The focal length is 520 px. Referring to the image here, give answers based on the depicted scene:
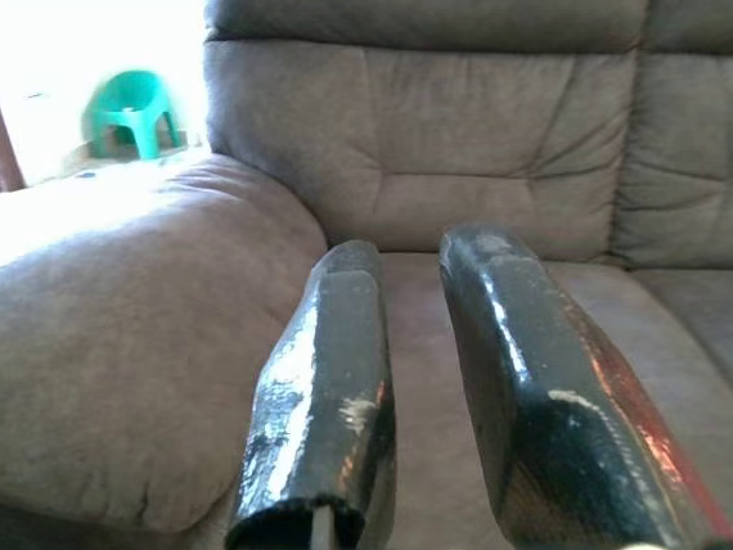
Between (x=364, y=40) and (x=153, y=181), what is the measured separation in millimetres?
378

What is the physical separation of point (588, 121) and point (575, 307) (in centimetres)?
83.0

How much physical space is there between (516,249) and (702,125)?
2.953 feet

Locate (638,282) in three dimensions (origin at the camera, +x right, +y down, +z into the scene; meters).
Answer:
(0.414, 0.010, 0.800)

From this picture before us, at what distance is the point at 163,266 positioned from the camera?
0.488 meters

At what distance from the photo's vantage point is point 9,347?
1.190ft

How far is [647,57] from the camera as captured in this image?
2.639 feet

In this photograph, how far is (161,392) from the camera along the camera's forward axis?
0.385 m

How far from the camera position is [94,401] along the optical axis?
35.7 centimetres

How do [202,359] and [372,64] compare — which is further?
[372,64]

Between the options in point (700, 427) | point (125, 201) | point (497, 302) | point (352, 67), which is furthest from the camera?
point (352, 67)

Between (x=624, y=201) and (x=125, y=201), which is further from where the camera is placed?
(x=624, y=201)

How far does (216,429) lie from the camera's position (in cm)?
40.7

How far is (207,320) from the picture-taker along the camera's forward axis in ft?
1.522

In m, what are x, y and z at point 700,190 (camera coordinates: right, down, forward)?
(0.517, -0.131, 0.814)

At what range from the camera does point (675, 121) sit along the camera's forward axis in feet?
2.634

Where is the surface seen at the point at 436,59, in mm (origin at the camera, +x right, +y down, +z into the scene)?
(106, -327, 783)

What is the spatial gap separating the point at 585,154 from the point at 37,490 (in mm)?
798

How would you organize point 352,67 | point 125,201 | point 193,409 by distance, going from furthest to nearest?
point 352,67
point 125,201
point 193,409

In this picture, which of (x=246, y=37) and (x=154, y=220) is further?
(x=246, y=37)

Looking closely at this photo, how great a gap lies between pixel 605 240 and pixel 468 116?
29.9 centimetres

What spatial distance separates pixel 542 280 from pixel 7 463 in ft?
1.289

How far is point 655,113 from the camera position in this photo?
0.806 meters
